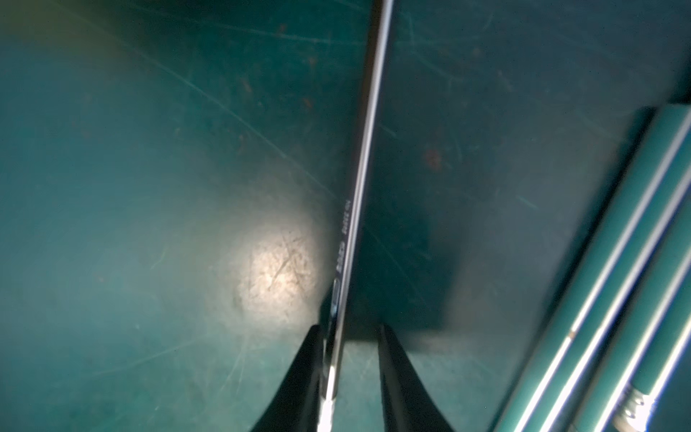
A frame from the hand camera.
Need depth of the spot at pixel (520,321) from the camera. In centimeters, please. 9 cm
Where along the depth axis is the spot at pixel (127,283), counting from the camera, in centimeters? 10 cm
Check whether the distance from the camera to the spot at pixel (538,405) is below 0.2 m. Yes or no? yes
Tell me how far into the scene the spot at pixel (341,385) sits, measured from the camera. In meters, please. 0.11 m
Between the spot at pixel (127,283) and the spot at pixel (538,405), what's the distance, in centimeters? 17 cm
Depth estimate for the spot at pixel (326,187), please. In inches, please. 3 in
